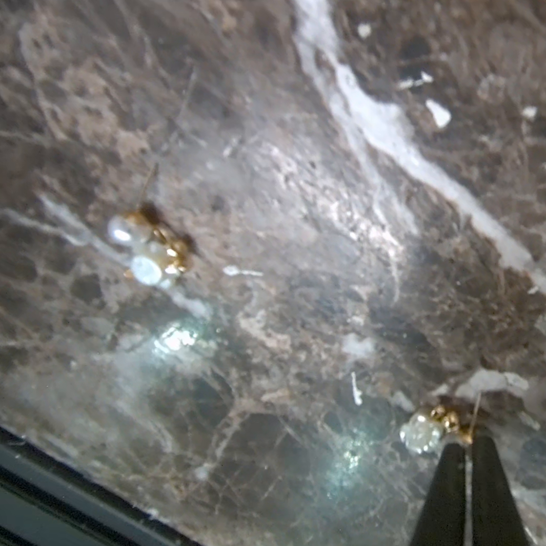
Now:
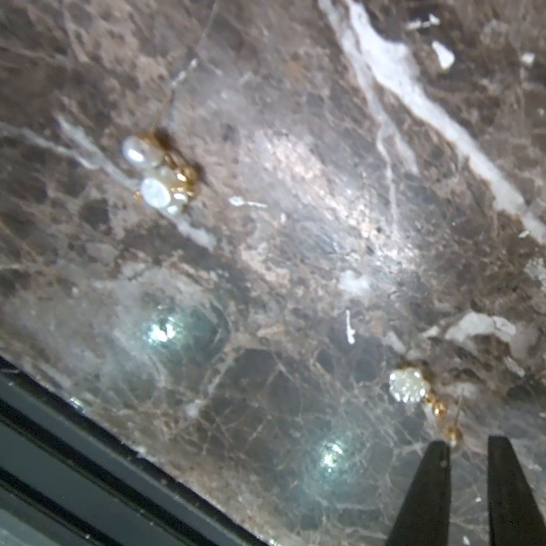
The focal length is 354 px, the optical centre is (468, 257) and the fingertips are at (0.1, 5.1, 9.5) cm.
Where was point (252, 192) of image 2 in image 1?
[246, 261]
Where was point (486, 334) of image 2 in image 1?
[497, 390]
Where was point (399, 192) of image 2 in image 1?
[399, 254]
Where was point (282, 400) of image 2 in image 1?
[291, 460]
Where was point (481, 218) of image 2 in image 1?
[487, 276]
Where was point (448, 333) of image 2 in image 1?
[458, 391]
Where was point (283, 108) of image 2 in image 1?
[273, 175]
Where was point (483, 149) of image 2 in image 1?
[485, 207]
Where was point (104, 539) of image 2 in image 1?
out of view
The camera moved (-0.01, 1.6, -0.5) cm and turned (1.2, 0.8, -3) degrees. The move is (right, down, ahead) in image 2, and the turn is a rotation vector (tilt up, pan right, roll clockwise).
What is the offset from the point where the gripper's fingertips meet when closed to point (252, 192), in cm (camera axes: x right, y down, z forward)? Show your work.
In image 1: (246, 261)
Lens distortion: small
With the camera's turn undone = (246, 261) rotated by (-1.2, -0.8, 3) degrees = (239, 257)
Disparity in y = 257 - 192 = 65 px
Pixels from centre = 257 - 257 = 0 px
Depth = (focal length * move down - pixels from centre * move ahead) / disparity = (354 * 1.6 - 0 * (-0.5)) / 65 = (566.4 - 0) / 65 = 566.4 / 65 = 8.7 cm
Right of the camera = (x - centre x) * depth / focal length = (252 - 468) * 8.7 / 354 = -5.3 cm
Down from the camera = (y - centre y) * depth / focal length = (192 - 257) * 8.7 / 354 = -1.6 cm
From the fingertips = (right, down, depth) - fingertips = (-5.3, -1.6, 8.7) - (0.1, 5.1, 9.5) = (-5.4, -6.7, -0.8) cm
If I closed now, would that point be between the fingertips? no
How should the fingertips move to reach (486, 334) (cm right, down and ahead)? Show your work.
In image 1: (497, 390)
Lens distortion: small
With the camera's turn undone = (497, 390) rotated by (-1.2, -0.8, 3) degrees = (485, 400)
Disparity in y = 400 - 334 = 66 px
Pixels from centre = 400 - 257 = 143 px
Depth = (focal length * move down - pixels from centre * move ahead) / disparity = (354 * 1.6 - 143 * (-0.5)) / 66 = (566.4 - (-71.5)) / 66 = 637.9 / 66 = 9.7 cm
Right of the camera = (x - centre x) * depth / focal length = (486 - 468) * 9.7 / 354 = 0.5 cm
Down from the camera = (y - centre y) * depth / focal length = (334 - 257) * 9.7 / 354 = 2.1 cm
From the fingertips = (right, down, depth) - fingertips = (0.5, 2.1, 9.7) - (0.1, 5.1, 9.5) = (0.4, -3.0, 0.2) cm
If I closed now, would that point be between the fingertips? no
